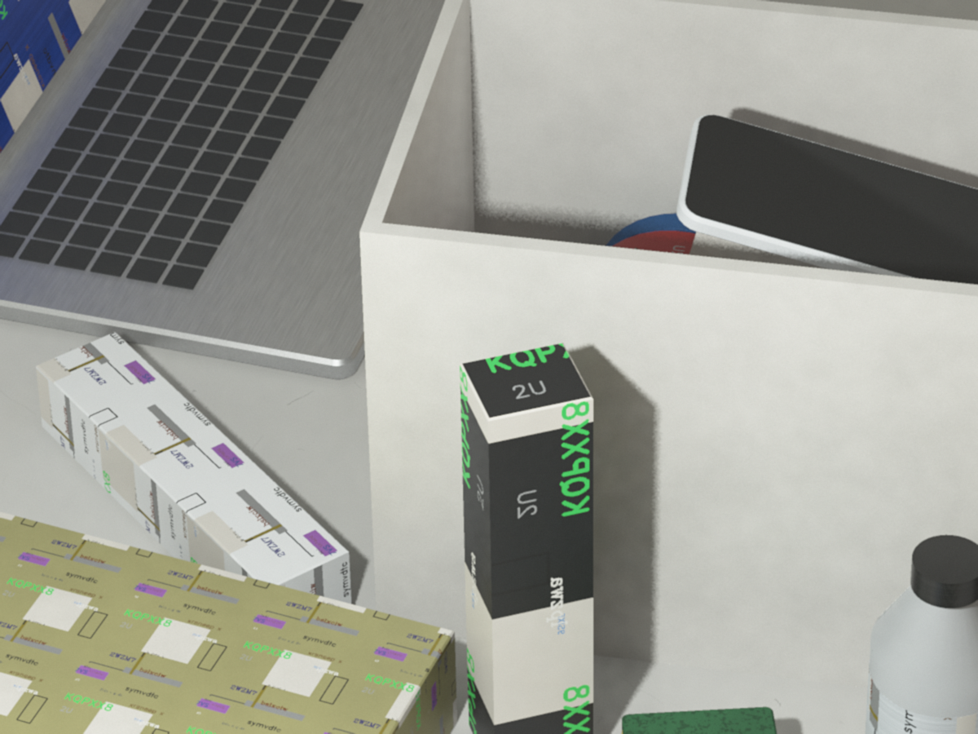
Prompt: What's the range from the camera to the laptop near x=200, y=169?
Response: ~2.09 metres

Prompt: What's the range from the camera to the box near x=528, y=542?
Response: ~1.68 metres

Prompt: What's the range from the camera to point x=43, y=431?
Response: ~1.95 metres

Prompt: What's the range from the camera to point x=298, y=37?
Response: ~2.19 metres

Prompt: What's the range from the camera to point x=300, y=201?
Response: ~2.07 metres

